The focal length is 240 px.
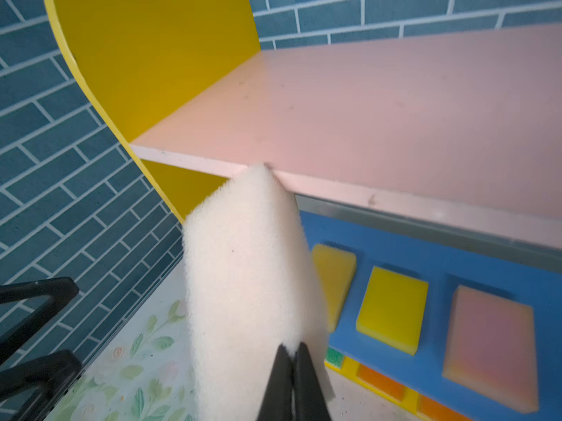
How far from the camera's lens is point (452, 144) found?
0.362 ft

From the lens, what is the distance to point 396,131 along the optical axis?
0.128 meters

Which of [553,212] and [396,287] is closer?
[553,212]

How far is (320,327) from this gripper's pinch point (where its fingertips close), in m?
0.018

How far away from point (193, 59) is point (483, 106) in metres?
0.231

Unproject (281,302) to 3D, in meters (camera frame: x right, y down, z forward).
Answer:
(0.001, 0.036, 0.098)

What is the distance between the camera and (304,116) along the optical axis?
0.162 metres

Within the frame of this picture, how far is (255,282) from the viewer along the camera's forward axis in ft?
0.359

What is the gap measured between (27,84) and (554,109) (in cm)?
64.5

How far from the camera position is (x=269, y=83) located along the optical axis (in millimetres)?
220

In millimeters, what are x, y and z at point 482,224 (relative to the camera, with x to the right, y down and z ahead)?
(78, 5, 89)

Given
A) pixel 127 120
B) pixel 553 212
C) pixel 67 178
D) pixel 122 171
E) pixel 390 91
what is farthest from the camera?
pixel 122 171

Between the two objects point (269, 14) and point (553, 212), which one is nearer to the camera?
point (553, 212)

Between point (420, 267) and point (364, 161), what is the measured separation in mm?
303

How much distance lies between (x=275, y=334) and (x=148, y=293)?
28.01 inches

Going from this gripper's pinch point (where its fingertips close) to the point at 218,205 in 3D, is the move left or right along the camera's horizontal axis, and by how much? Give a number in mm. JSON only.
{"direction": "left", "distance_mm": 37}

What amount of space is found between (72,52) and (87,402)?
605 mm

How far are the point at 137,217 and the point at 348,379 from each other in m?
0.580

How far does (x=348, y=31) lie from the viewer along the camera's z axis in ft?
1.400

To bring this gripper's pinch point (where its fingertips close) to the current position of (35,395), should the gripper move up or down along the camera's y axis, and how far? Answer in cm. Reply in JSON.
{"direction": "down", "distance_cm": 1.8}

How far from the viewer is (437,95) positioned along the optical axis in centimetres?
14.4

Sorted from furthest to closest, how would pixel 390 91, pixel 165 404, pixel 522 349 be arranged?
pixel 165 404 → pixel 522 349 → pixel 390 91

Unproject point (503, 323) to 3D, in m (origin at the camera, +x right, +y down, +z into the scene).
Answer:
(0.249, 0.118, 0.250)

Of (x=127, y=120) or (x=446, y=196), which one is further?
(x=127, y=120)

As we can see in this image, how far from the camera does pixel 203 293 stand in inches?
5.01

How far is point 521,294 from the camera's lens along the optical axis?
0.957 feet

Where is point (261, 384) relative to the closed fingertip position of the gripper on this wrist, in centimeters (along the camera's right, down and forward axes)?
(-1.0, 1.1, 0.1)
